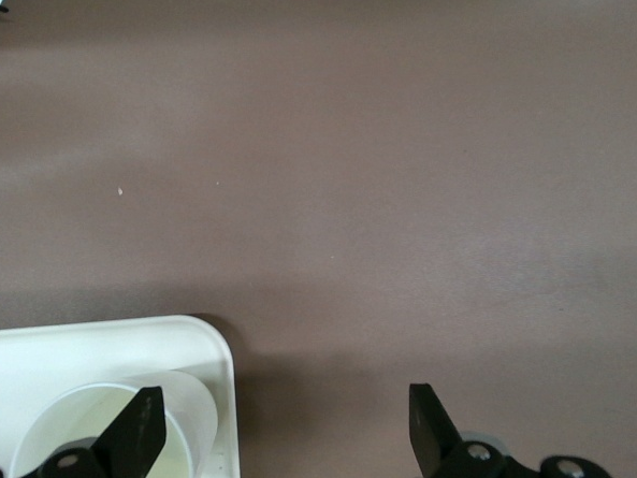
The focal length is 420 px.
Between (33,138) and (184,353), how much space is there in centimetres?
17.6

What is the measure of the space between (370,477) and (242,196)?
0.622 feet

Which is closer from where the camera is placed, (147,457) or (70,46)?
(147,457)

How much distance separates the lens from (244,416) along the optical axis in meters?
0.251

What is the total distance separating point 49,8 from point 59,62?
0.133ft

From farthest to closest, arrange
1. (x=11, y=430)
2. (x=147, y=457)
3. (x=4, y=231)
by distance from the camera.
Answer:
(x=4, y=231) → (x=11, y=430) → (x=147, y=457)

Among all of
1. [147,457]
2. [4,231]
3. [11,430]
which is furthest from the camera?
[4,231]

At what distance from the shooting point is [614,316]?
0.258m

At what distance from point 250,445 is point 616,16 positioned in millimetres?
367

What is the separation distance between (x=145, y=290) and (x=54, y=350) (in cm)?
6.3

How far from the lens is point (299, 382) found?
25.4cm

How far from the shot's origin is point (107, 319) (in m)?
0.258

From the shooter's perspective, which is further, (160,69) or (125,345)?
(160,69)

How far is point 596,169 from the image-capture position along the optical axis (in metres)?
0.269

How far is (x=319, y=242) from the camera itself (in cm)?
26.4

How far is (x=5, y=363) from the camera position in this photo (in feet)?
0.804

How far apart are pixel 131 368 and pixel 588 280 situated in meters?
0.286

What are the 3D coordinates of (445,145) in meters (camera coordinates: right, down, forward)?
(0.082, -0.061, 0.271)

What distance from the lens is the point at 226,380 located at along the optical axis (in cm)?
24.4

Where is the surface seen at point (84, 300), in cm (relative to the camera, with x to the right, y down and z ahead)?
(-14.8, 3.9, 26.0)

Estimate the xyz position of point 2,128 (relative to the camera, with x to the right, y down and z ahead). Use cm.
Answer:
(-21.1, -7.4, 27.3)

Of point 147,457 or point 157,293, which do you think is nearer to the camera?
point 147,457

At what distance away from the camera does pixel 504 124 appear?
0.272 meters
